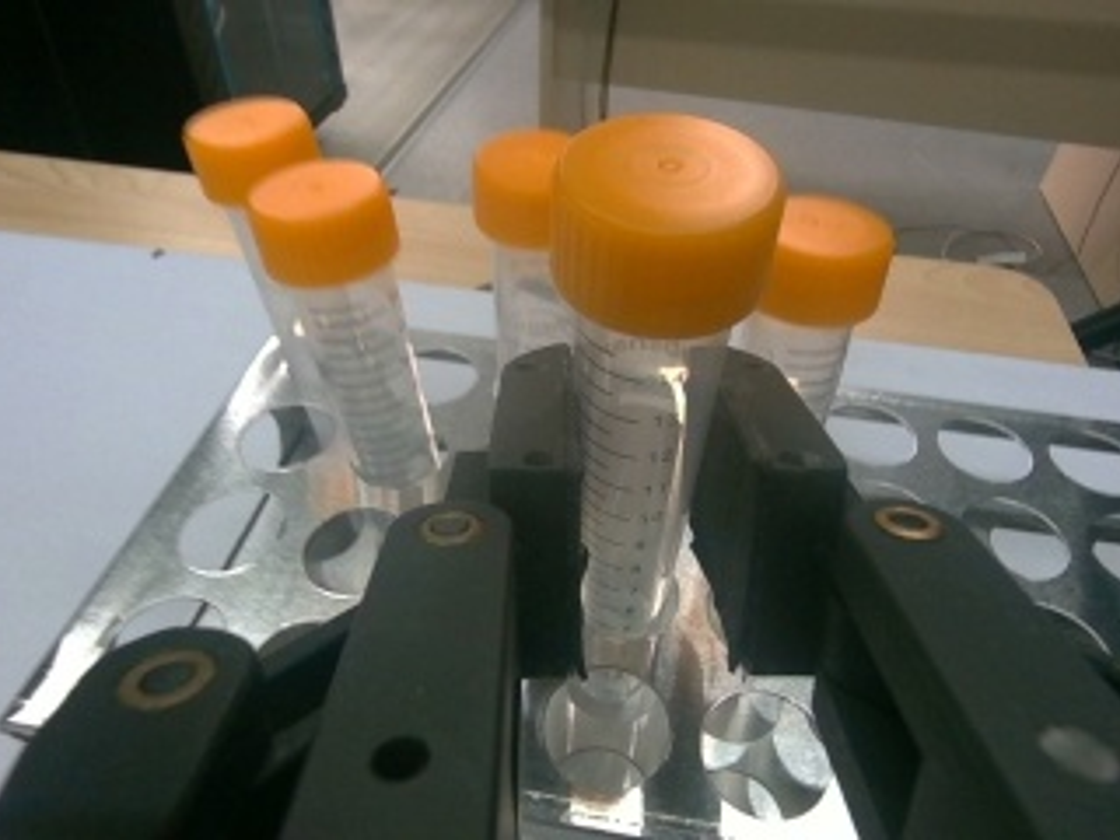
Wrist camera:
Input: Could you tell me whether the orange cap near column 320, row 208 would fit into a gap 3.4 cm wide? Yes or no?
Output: yes
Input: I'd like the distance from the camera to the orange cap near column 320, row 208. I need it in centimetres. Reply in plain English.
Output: The camera sees the orange cap near column 320, row 208 at a depth of 10.6 cm.
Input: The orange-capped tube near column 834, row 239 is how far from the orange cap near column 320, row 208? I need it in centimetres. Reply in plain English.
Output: A straight line from the orange cap near column 320, row 208 to the orange-capped tube near column 834, row 239 would be 7.2 cm long.
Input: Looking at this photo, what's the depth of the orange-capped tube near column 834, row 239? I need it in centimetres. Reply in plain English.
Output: The camera sees the orange-capped tube near column 834, row 239 at a depth of 10.5 cm.
